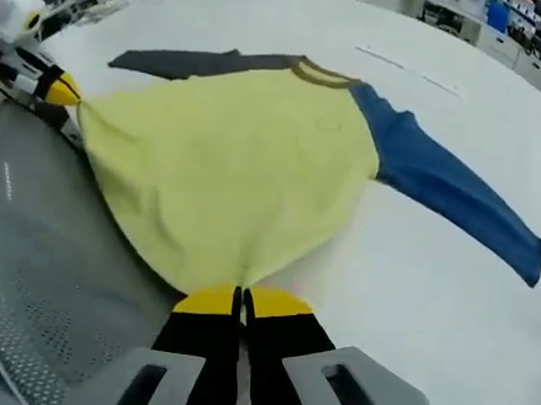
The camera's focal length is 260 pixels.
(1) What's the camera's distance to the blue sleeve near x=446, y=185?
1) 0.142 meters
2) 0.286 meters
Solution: 2
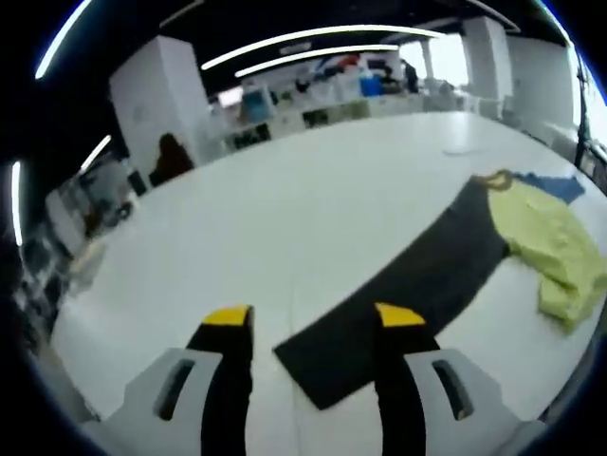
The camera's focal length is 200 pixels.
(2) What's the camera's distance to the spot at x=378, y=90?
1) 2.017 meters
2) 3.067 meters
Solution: 1
